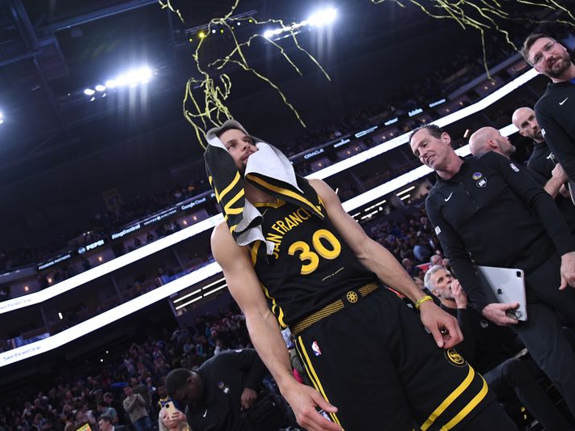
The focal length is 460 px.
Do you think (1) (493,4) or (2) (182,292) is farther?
(1) (493,4)

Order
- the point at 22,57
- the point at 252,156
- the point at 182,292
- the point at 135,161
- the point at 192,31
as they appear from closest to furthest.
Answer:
the point at 252,156 < the point at 22,57 < the point at 192,31 < the point at 182,292 < the point at 135,161

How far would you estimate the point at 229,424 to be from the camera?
3601mm

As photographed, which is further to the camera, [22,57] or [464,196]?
[22,57]

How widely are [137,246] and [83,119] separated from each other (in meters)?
6.46

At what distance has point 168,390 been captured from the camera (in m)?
3.53

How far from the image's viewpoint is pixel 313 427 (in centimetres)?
167

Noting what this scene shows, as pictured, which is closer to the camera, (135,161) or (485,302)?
(485,302)

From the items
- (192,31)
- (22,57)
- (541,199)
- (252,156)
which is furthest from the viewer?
(192,31)

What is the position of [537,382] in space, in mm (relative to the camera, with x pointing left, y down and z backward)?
(-1588, 1059, -2879)

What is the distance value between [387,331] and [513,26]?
36073 mm

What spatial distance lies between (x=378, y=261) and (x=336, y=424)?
2.63 ft

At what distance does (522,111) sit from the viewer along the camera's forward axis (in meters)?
4.07

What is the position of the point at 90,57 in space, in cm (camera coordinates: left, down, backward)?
(786, -629, -1840)

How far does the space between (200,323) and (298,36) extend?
1519cm

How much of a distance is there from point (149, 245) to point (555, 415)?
71.4ft

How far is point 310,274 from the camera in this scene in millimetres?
2043

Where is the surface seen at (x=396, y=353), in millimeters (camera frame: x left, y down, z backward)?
(-444, 562, -1853)

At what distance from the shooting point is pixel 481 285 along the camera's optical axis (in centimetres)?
290

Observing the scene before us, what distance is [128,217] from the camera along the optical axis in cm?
2504

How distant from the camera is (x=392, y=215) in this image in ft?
78.5

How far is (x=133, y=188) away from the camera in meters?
28.2

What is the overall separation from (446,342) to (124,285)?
24.6 meters
